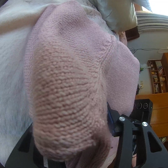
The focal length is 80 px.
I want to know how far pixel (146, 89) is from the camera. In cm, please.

about 190.1 centimetres

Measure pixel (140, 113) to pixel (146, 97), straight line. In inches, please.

about 71.6 inches

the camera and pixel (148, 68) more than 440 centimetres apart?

no

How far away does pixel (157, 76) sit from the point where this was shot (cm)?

about 166.5 centimetres

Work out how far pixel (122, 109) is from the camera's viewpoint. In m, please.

about 0.117 metres

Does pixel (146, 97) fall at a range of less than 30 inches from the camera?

no

